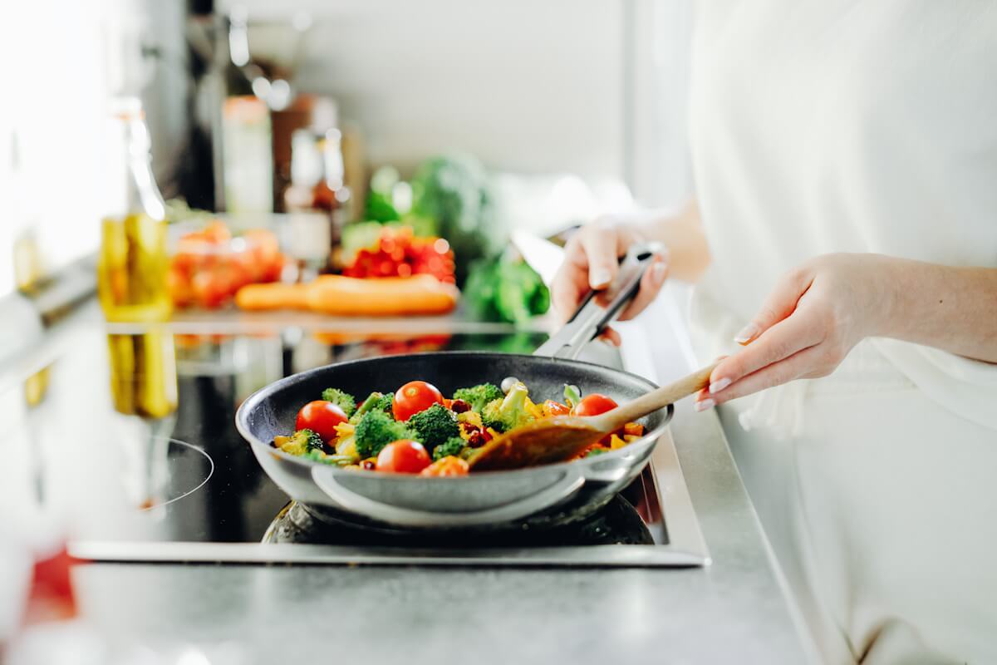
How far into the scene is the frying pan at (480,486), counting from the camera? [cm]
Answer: 83.5 cm.
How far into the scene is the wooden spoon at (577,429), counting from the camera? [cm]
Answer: 89.3 cm.
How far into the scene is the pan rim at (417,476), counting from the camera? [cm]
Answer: 82.8 cm.
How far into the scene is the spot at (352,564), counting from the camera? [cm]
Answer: 86.2 cm.
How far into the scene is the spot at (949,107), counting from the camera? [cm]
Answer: 103.0 cm.
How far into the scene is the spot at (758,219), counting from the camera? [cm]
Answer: 120.6 cm.
